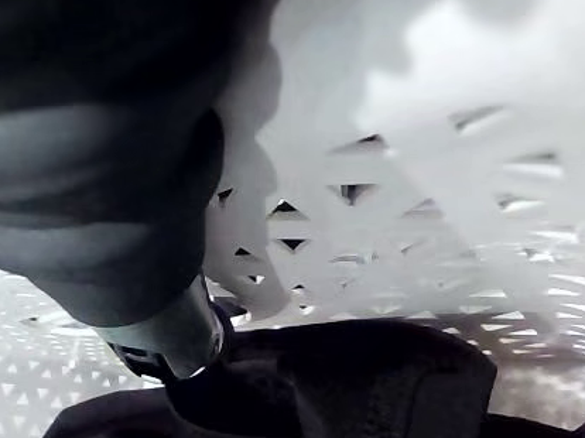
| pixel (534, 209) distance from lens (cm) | 8 |
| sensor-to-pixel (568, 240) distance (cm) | 9 |
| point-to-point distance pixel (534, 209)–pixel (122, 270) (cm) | 7 |
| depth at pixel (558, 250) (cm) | 10 |
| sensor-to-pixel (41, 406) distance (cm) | 19 |
